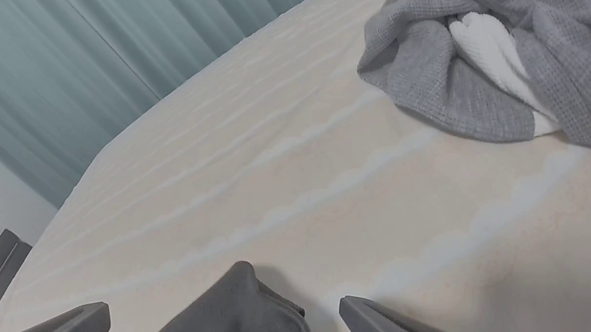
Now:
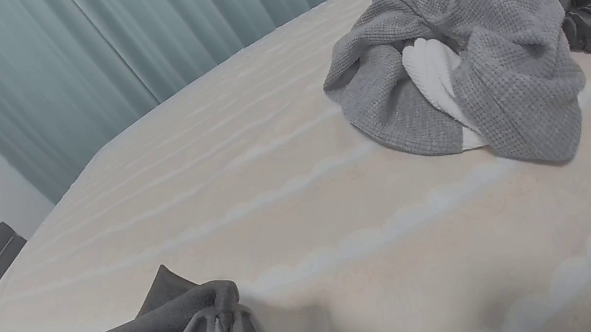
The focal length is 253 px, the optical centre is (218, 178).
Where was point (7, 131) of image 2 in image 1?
[6, 137]
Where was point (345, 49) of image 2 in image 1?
[385, 25]
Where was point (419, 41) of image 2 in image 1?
[473, 16]
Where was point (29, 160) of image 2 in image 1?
[30, 165]
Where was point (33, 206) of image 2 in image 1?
[37, 212]
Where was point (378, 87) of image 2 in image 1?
[435, 66]
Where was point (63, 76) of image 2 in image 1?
[60, 78]
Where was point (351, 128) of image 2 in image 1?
[401, 113]
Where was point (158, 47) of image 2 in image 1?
[156, 42]
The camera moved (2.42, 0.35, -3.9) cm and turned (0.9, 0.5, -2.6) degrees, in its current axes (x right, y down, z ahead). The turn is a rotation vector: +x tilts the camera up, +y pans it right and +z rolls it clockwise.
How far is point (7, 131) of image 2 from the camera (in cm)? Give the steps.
Match in image 1: (6, 137)
Lens distortion: too large to triangulate
Estimated depth ~ 177.8 cm
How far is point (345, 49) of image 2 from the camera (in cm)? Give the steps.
Match in image 1: (385, 25)
Lens distortion: too large to triangulate
Estimated depth ~ 21.7 cm
